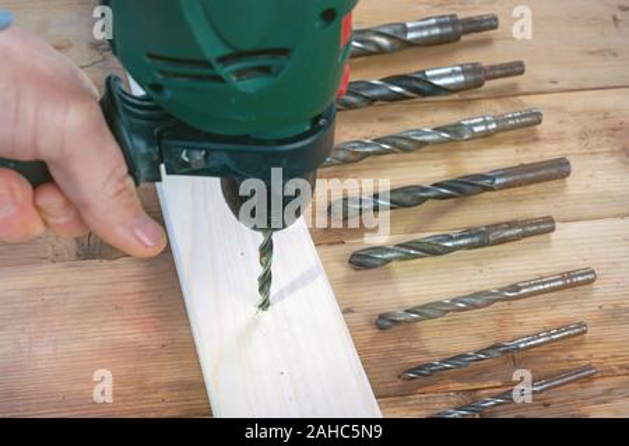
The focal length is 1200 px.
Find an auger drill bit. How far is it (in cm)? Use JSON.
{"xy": [454, 189], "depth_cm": 68.6}
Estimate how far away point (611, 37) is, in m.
0.786
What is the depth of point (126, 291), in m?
0.640
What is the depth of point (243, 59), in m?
0.479
